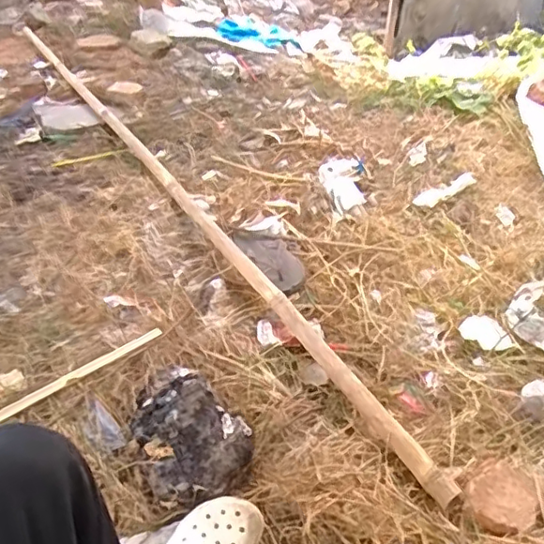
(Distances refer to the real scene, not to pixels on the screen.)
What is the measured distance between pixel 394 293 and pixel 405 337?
135 mm

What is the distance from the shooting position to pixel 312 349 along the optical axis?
106.9 cm

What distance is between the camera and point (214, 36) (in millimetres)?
2651

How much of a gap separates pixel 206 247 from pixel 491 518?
828 mm

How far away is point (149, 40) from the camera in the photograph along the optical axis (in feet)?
7.677

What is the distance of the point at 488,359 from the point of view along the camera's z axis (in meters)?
1.091

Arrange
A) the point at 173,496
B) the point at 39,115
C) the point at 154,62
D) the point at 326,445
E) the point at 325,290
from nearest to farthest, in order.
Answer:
the point at 173,496
the point at 326,445
the point at 325,290
the point at 39,115
the point at 154,62

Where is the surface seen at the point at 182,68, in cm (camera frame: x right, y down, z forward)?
(-36.4, -82.4, 231.1)

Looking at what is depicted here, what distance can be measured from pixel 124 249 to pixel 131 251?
0.78 inches

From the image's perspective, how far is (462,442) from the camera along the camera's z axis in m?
0.958

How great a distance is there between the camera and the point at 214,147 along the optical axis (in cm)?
172.7

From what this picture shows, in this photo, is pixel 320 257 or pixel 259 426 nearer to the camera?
pixel 259 426

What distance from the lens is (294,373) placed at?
1.073m

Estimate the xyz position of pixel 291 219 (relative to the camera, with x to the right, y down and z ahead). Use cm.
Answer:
(4.8, -13.3, 142.9)

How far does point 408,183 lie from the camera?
5.065ft

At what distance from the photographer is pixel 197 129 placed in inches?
71.41

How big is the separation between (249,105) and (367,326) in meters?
1.171

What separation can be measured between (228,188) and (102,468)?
0.863 meters

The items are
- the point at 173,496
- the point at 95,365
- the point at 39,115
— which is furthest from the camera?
the point at 39,115

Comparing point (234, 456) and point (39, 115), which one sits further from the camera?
point (39, 115)

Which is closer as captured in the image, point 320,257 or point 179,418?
point 179,418

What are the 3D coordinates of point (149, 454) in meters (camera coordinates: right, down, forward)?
(-0.187, 0.279, 0.870)

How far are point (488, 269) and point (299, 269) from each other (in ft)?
1.397
